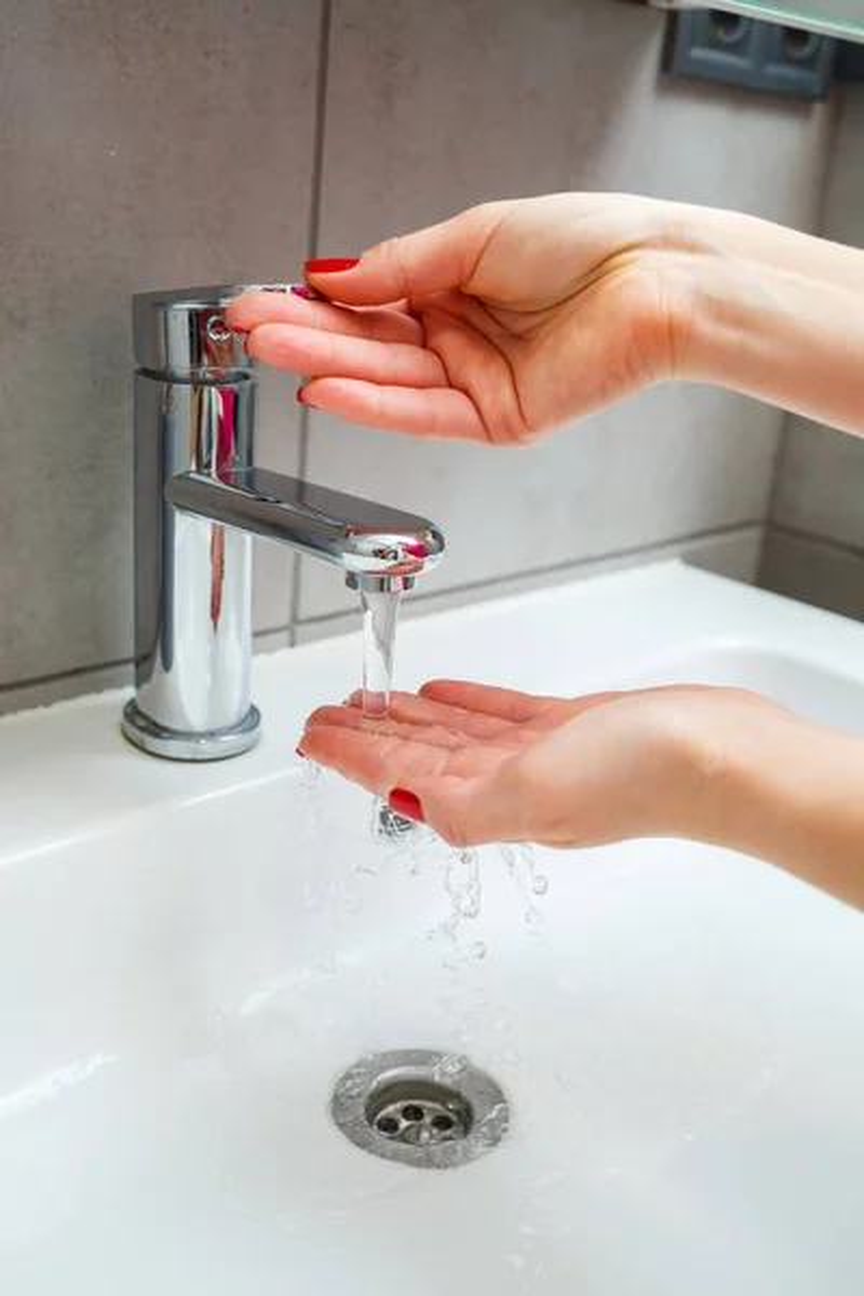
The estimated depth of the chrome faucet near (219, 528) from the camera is 753 millimeters.
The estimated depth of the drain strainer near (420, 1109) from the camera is 754 millimeters.
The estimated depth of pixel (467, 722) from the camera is 734 millimeters.
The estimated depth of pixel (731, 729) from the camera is 650 millimeters.
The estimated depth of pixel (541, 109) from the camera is 889 millimeters.
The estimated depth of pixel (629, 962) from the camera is 825 millimeters.
